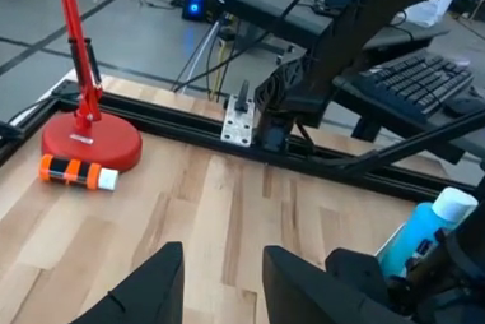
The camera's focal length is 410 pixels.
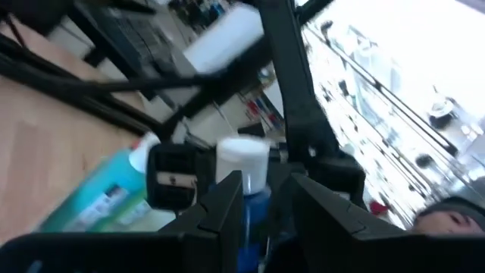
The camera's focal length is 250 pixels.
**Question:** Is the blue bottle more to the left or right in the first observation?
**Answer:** Right

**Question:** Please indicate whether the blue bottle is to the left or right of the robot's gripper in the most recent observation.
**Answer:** Left

